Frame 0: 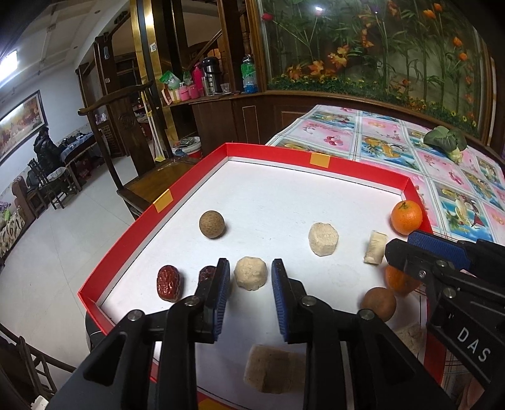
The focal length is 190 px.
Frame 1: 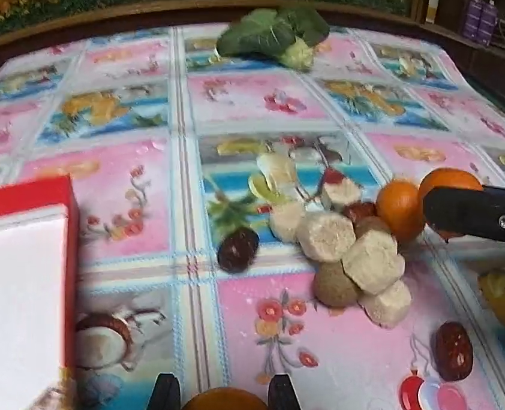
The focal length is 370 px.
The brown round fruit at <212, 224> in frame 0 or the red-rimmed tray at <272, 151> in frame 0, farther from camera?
red-rimmed tray

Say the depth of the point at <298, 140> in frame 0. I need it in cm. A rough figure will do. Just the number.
33

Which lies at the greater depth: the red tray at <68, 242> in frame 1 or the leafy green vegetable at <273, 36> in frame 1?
leafy green vegetable

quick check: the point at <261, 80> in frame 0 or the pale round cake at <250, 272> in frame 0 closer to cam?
pale round cake at <250, 272> in frame 0

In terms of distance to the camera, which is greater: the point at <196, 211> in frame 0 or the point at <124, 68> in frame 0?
point at <124, 68> in frame 0

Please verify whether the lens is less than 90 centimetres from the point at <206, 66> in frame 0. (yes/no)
no

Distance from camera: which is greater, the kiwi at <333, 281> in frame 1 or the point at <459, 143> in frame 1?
point at <459, 143> in frame 1

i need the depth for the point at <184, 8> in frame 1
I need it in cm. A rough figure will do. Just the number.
111

